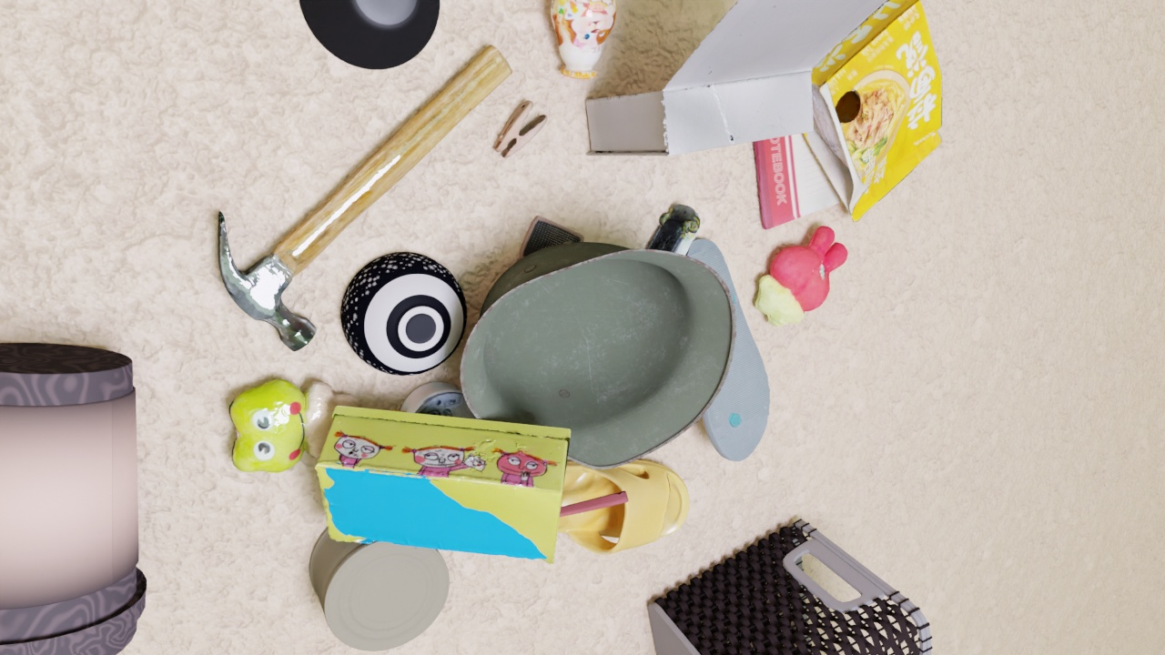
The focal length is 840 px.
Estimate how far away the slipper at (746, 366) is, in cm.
98.7
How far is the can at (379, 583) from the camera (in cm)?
84.7
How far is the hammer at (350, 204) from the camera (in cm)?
76.1
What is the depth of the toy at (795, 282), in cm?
101.0
